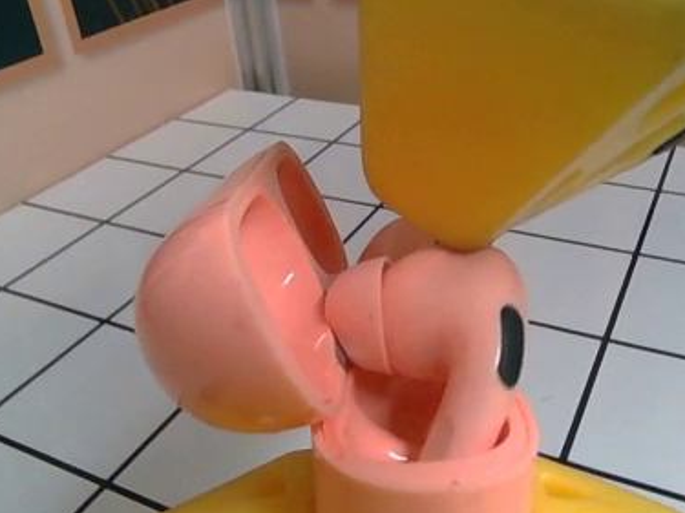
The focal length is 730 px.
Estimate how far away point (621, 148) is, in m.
0.07
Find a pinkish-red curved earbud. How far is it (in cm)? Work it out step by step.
Pixel: (437, 316)
Opposite edges: (347, 354), (521, 354)
Size in pixels = 521 - 347 = 174 px
Physical size ~ 1.6 cm
Depth = focal length * physical size / size in pixels = 730 * 1.6 / 174 = 6.7 cm
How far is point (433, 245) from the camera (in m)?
0.08
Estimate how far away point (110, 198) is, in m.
0.62
